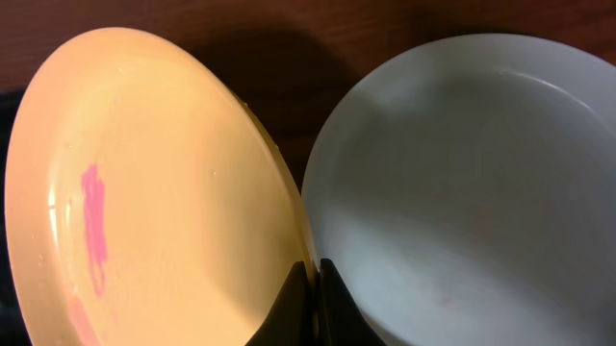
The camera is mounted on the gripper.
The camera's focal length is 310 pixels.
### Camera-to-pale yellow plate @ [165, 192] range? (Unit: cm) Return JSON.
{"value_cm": 14.1}

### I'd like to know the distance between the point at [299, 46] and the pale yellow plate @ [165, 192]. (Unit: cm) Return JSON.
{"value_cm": 12.0}

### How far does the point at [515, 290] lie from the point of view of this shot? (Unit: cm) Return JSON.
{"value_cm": 15.7}

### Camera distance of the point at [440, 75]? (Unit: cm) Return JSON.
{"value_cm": 16.9}

